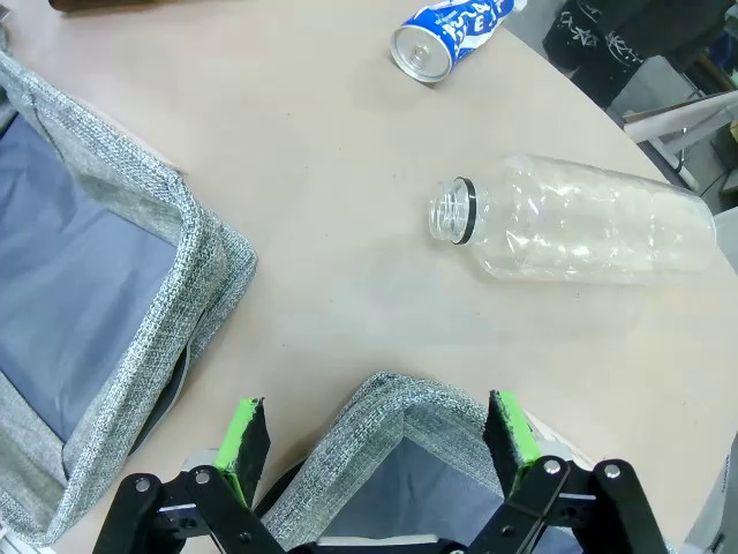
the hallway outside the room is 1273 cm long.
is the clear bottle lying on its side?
yes, it's lying on its side on the table.

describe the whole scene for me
a gripper with black fingers and bright green tips hovers over a pale tabletop. two grey fabric bins sit on the left and at the bottom, while a clear plastic bottle and a blue and white can lie on the right side and near the top. past the table edge there's some floor and clutter in the background.

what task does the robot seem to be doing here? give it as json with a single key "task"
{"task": "sorting empty drink containers into fabric bins"}

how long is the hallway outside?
1273 cm

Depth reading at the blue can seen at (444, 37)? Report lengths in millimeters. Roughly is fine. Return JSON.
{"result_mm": 258}

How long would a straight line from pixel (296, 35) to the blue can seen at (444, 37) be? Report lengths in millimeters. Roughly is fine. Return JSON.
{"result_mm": 122}

